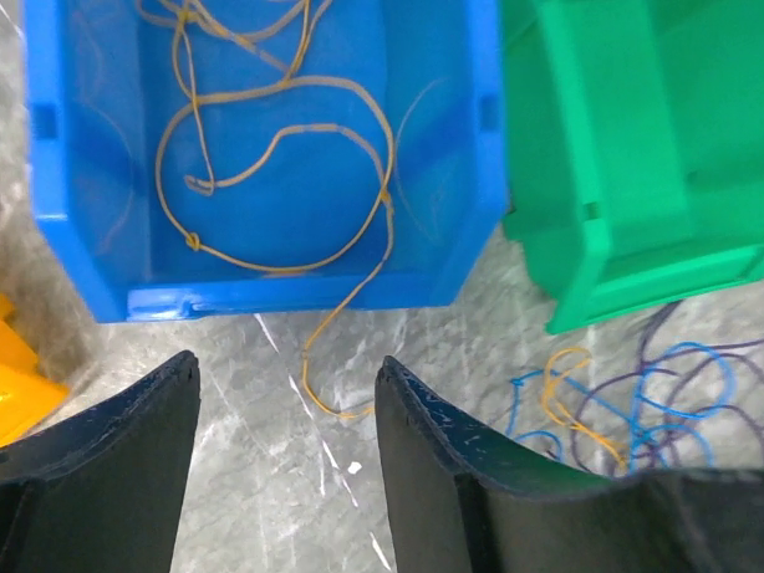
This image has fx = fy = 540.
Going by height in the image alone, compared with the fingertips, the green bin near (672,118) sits higher.
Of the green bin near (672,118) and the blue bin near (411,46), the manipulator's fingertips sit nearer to the blue bin.
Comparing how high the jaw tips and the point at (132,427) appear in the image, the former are higher.
